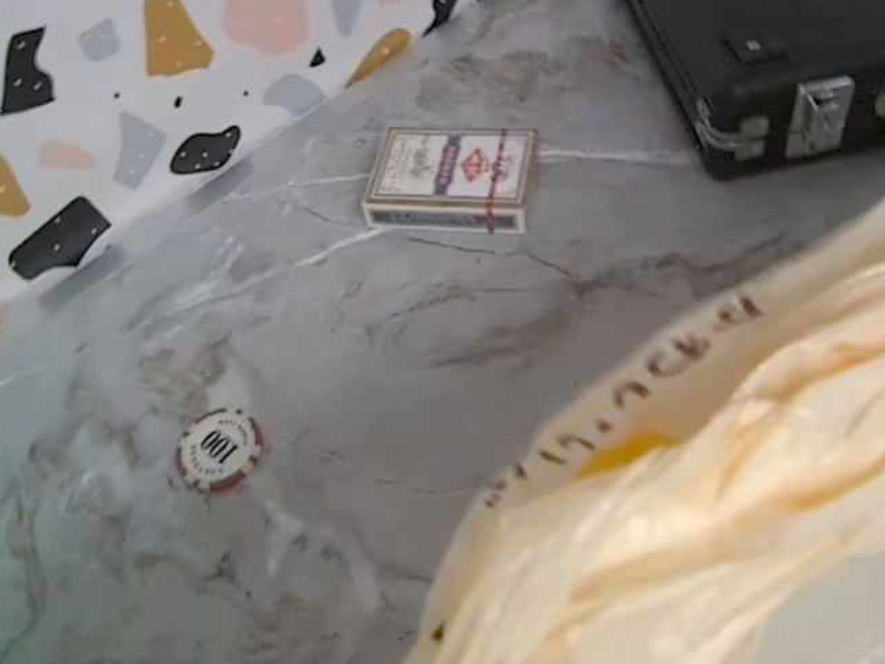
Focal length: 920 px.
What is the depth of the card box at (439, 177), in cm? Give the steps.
True span ≈ 8.7 cm
Edge pixels: (371, 172), (530, 184)
Apparent span = √((530 − 371)² + (184 − 172)²) = 159 px
Depth = focal length × true span / apparent span = 920 × 8.7 / 159 = 50.3 cm
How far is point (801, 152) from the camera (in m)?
0.466
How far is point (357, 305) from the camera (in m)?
0.467
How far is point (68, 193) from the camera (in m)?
0.521
